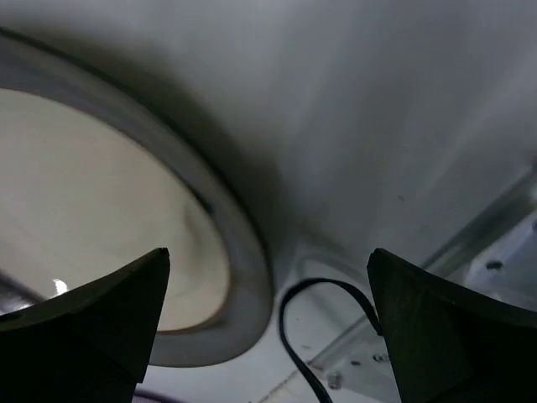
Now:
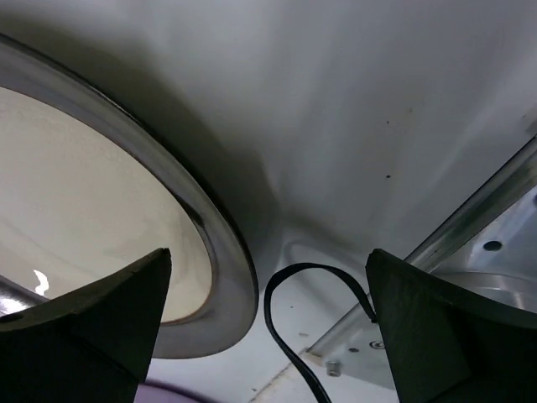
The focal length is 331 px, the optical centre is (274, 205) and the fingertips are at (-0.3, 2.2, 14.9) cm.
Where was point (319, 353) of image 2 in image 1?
[320, 365]
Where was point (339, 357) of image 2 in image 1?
[340, 369]
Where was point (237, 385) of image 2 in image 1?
[236, 398]
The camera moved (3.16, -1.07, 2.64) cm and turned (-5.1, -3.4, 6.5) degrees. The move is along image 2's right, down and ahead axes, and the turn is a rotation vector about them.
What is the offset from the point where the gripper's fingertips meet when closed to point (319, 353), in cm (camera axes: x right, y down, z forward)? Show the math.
In image 1: (320, 365)
Lens distortion: small
Corrected for the turn = (320, 365) rotated by (5.1, 3.4, -6.5) degrees = (354, 325)
Parallax in x = 354 - 319 = 35 px
Pixels from centre = 354 - 274 = 80 px
Depth = (focal length * move right - pixels from centre * move ahead) / parallax = (331 * 3.16 - 80 * 2.64) / 35 = (1045.96 - 211.2) / 35 = 834.76 / 35 = 23.9 cm
Right of the camera = (x - centre x) * depth / focal length = (319 - 274) * 23.9 / 331 = 3.2 cm
Down from the camera = (y - centre y) * depth / focal length = (353 - 205) * 23.9 / 331 = 10.7 cm
From the fingertips = (right, down, depth) - fingertips = (3.2, 10.7, 23.9) - (-0.3, 2.2, 14.9) = (3.5, 8.5, 9.0) cm
Between the fingers? no
